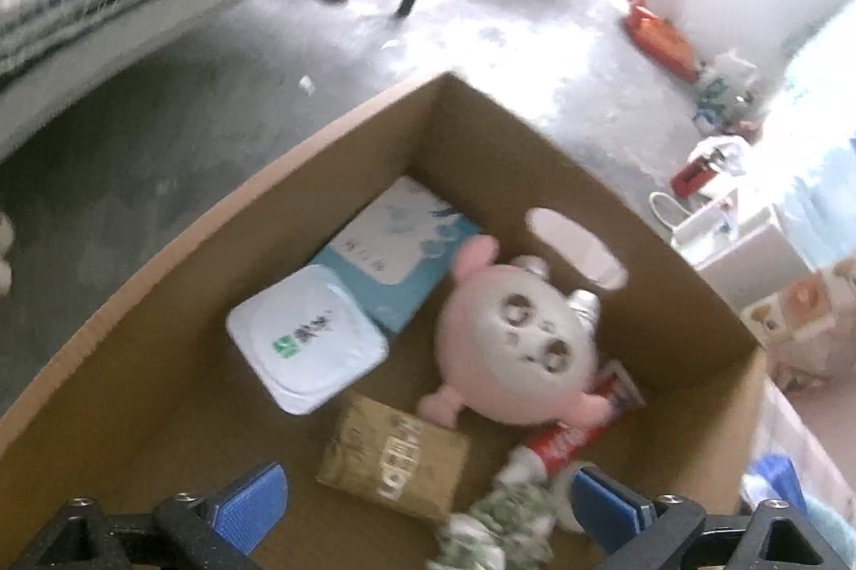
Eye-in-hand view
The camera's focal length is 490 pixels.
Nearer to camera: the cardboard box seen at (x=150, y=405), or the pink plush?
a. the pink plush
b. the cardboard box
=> b
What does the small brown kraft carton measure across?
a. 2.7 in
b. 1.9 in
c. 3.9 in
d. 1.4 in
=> a
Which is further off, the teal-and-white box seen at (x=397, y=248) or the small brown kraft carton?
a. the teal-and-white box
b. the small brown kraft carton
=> a
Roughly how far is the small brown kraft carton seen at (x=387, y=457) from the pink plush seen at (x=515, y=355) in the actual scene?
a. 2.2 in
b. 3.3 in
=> b
